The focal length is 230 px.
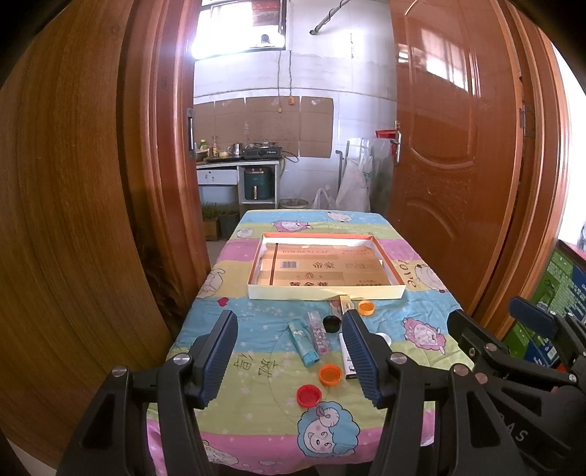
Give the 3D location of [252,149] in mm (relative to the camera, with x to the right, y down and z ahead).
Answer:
(-312, -870, 1682)

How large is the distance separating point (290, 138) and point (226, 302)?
2.109 metres

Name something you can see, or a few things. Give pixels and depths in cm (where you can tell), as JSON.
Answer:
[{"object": "pastel cartoon-sheep cloth", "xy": [421, 329], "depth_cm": 32.8}, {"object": "shallow cardboard tray", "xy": [325, 293], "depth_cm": 39.6}, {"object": "kitchen counter", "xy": [238, 164], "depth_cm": 170.0}, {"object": "red cap", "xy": [308, 395], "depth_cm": 24.0}, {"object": "teal lighter", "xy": [303, 343], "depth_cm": 30.7}, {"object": "clear patterned lighter", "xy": [317, 331]}]

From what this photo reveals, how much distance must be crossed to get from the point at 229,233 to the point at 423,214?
169.3cm

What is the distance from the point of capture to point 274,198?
77.20 inches

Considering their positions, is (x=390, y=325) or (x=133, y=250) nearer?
(x=133, y=250)

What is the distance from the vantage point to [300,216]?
80.0 cm

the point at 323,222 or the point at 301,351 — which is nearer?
the point at 301,351

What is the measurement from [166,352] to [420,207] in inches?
43.00

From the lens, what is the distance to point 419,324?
0.338 meters

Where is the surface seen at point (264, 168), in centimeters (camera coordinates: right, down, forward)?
(-23.3, -76.5, 185.5)

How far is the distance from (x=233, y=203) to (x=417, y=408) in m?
2.248

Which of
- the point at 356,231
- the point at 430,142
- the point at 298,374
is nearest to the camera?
the point at 298,374

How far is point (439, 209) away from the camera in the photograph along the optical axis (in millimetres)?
766

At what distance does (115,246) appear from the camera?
0.202m

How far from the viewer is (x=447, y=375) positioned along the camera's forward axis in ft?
0.209

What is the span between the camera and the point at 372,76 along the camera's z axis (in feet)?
5.537

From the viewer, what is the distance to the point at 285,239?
59.3 centimetres
